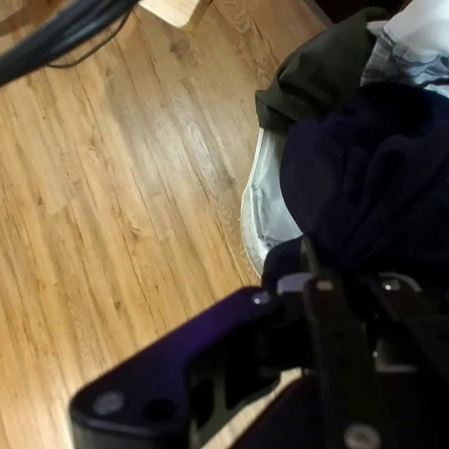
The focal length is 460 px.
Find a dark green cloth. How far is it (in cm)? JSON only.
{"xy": [320, 70], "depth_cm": 43.6}
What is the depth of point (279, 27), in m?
1.27
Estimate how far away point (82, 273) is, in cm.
164.2
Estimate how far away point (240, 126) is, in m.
1.33
